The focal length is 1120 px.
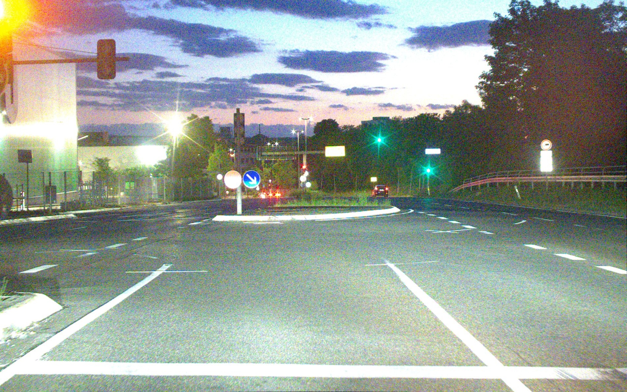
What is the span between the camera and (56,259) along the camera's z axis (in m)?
20.5

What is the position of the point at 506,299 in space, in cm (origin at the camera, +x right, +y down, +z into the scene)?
(241, 132, 1383)

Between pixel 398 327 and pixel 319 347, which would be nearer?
pixel 319 347

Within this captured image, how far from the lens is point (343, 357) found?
9.26 m

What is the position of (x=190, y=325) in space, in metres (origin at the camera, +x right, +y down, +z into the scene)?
(-1.20, 1.30, 11.03)

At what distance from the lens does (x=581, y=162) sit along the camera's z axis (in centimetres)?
7243

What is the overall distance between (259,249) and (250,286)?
7905mm

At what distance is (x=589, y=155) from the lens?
7000cm

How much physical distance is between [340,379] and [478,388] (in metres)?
1.04

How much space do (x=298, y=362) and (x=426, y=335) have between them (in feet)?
6.85

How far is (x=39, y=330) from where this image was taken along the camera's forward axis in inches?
415

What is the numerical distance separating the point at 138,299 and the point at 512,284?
17.5ft

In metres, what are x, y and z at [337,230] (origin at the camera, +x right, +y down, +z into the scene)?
(0.71, 1.03, 29.98)

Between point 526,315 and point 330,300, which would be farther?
point 330,300

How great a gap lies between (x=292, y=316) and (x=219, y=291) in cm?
272

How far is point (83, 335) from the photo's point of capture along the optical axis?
10.2m

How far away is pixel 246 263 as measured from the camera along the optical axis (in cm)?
1924

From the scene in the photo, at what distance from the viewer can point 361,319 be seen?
38.2 feet

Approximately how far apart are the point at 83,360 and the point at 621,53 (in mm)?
58911

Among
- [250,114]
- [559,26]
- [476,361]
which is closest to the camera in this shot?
[476,361]

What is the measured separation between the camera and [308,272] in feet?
57.1

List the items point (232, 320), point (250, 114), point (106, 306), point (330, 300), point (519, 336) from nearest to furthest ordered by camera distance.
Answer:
point (519, 336)
point (232, 320)
point (106, 306)
point (330, 300)
point (250, 114)
